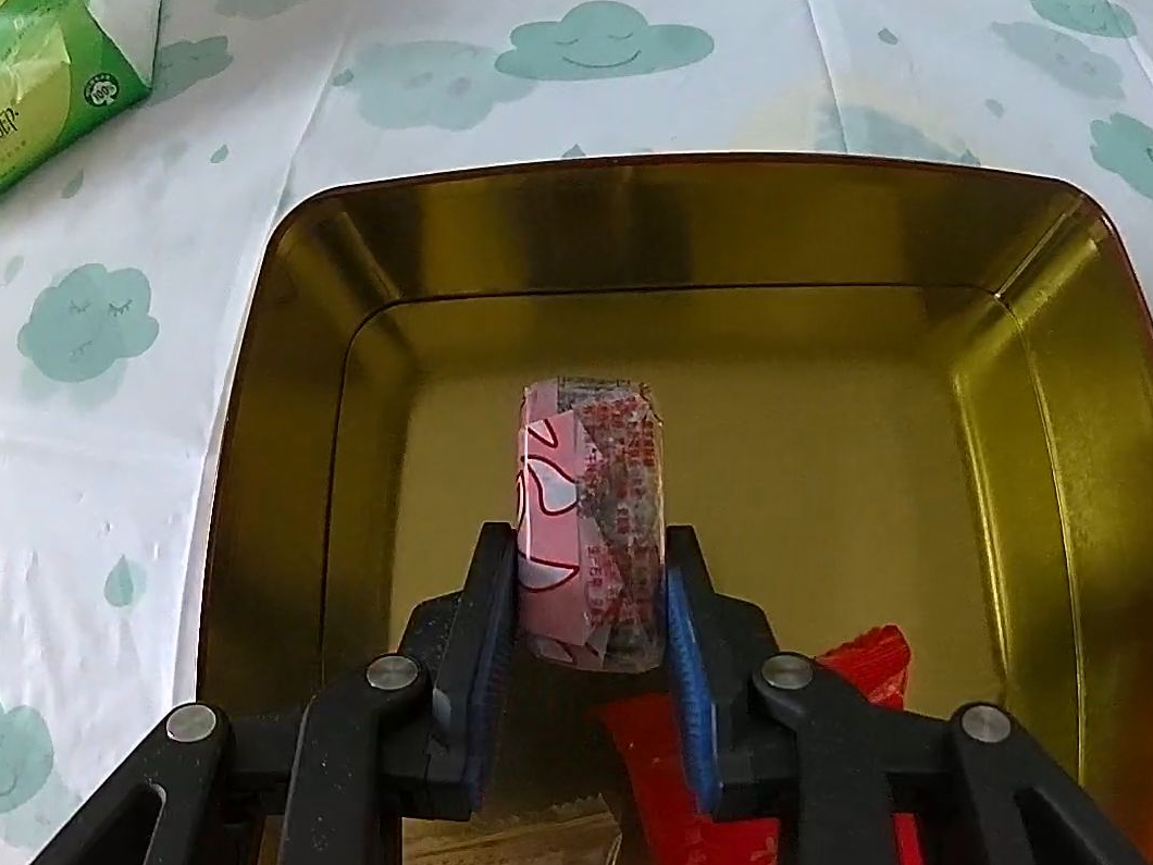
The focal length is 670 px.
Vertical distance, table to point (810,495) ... 0.0 centimetres
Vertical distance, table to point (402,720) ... 6.2 centimetres
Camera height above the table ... 14.3 centimetres
